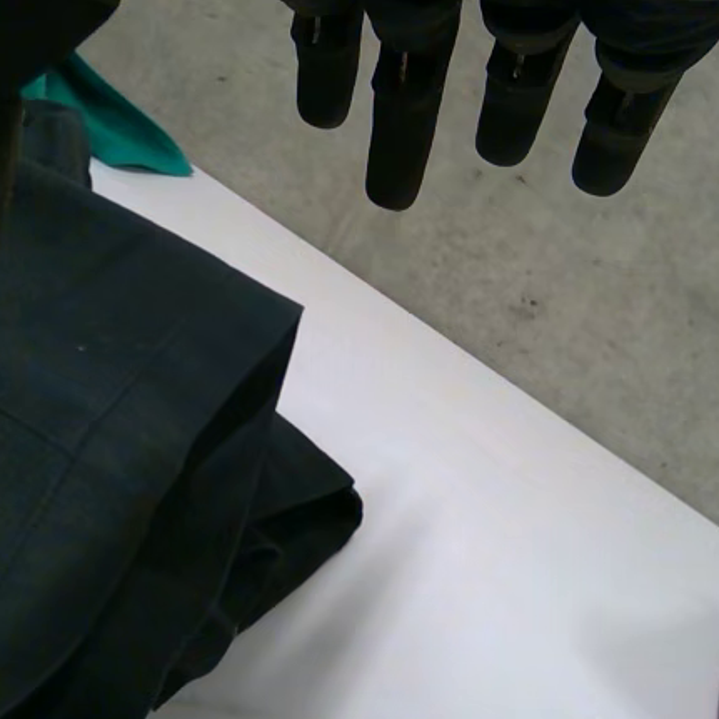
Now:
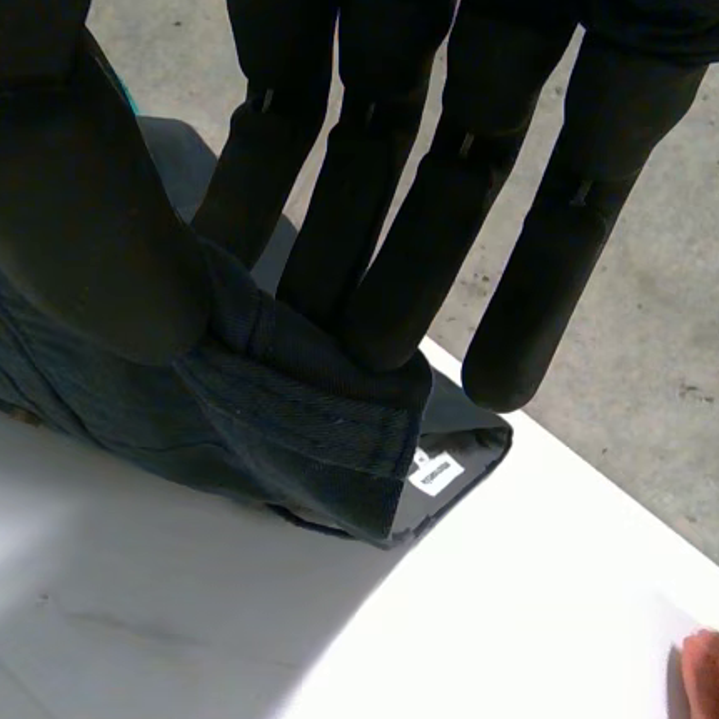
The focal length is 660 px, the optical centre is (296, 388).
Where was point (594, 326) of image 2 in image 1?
[646, 343]
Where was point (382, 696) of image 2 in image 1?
out of view
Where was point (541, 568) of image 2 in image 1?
[589, 604]
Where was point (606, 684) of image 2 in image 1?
out of view
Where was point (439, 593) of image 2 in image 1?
[485, 643]
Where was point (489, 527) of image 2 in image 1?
[537, 567]
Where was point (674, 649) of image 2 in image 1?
out of view
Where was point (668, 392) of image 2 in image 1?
out of view
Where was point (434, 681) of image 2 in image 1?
out of view
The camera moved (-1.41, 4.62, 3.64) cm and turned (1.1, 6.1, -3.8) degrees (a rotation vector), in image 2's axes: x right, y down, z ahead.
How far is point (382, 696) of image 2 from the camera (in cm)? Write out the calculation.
Same point in image 1: out of view, so can't triangulate
Depth ≈ 22.6 cm
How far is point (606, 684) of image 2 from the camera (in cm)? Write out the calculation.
Same point in image 1: out of view, so can't triangulate
Depth ≈ 31.1 cm
